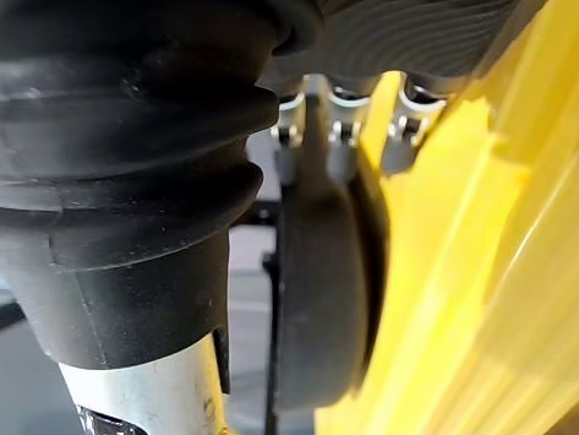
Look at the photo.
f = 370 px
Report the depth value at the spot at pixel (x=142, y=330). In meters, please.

About 0.071 m

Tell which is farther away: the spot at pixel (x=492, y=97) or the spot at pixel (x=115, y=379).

The spot at pixel (x=492, y=97)

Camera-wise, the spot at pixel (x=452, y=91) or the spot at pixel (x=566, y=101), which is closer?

The spot at pixel (x=566, y=101)

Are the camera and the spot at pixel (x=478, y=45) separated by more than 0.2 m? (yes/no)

No

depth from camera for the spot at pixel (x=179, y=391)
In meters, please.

About 0.081 m

